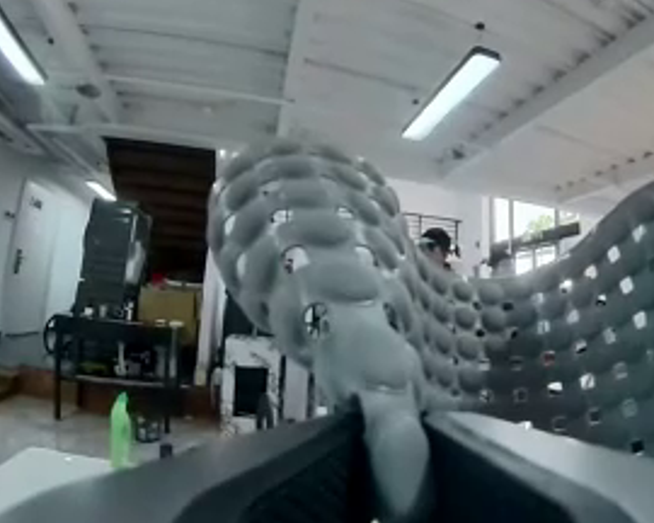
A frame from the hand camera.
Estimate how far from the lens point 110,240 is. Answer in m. The depth is 3.413 m.
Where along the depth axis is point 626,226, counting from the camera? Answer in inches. 6.6 in from the camera.
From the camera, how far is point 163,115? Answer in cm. Depth: 334.3 cm.
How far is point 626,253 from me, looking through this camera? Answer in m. The depth is 0.166 m.
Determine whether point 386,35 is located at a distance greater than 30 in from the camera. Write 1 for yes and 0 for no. 1
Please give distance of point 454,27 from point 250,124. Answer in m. It's about 2.210 m.
